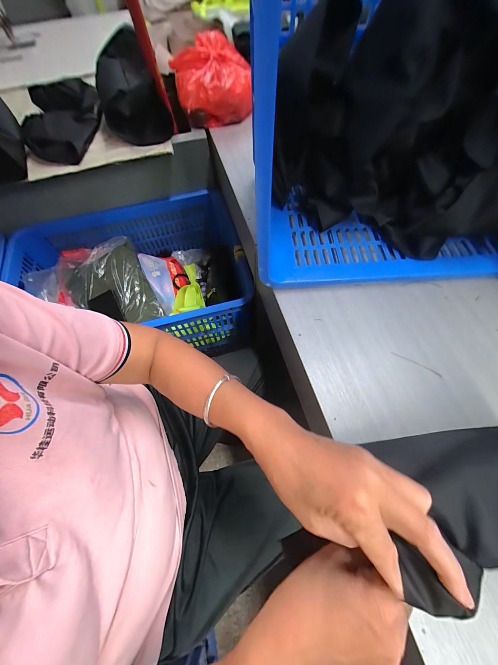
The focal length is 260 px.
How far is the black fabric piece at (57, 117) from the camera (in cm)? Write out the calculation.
Edges: (64, 79), (65, 165)
Actual size ≈ 21.1 cm
Size in the image = √((65 − 64)² + (165 − 79)²) = 86 px
Distance from the camera = focal length × actual size / size in the image = 260 × 21.1 / 86 = 63.8 cm
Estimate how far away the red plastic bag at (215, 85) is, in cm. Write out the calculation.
Edges: (212, 29), (211, 128)
Actual size ≈ 26.0 cm
Size in the image = √((212 − 211)² + (128 − 29)²) = 99 px
Distance from the camera = focal length × actual size / size in the image = 260 × 26.0 / 99 = 68.3 cm
